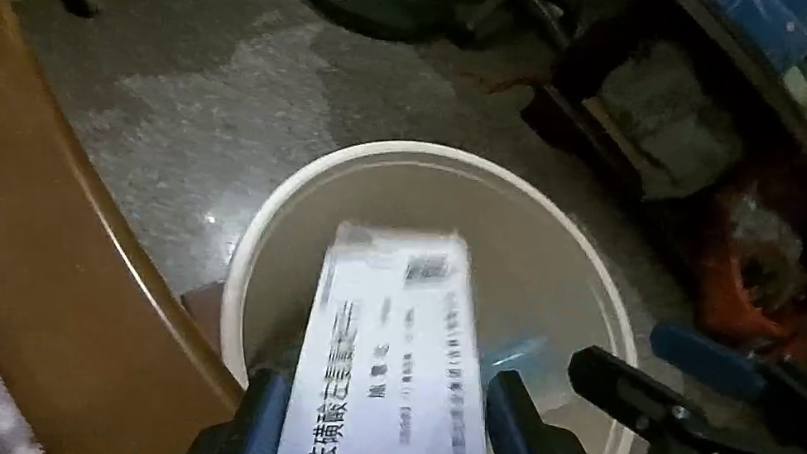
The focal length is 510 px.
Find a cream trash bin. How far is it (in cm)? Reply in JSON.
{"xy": [261, 252], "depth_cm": 27.9}
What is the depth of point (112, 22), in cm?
76.6
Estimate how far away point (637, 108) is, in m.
0.81
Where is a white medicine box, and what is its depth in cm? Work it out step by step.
Position in the image: (382, 408)
Endpoints: (286, 411), (484, 421)
Apparent size = sqrt((484 - 286)^2 + (421 - 411)^2) = 198 px
Real size: about 4.4 cm
Depth = focal length * real size / apparent size = 510 * 4.4 / 198 = 11.3 cm
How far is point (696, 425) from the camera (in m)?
0.13
